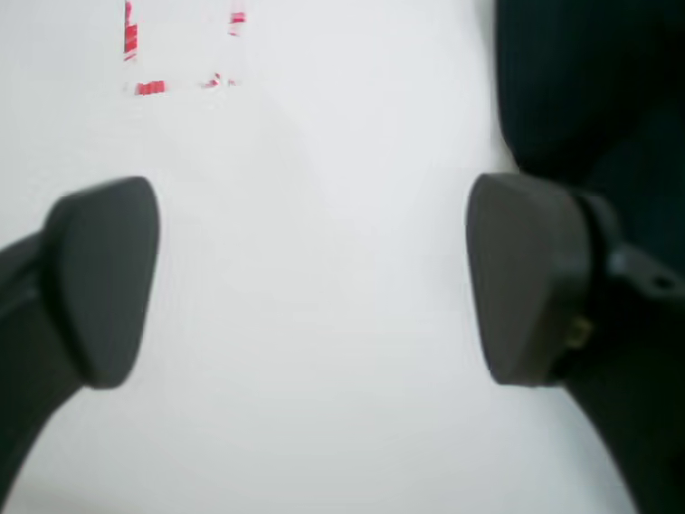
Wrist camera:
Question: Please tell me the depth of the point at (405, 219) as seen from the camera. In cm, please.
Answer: 25.9 cm

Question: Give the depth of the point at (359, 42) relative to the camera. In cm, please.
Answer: 27.8 cm

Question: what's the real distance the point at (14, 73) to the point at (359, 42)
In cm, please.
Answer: 27.7 cm

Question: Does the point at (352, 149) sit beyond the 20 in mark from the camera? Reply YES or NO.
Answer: NO

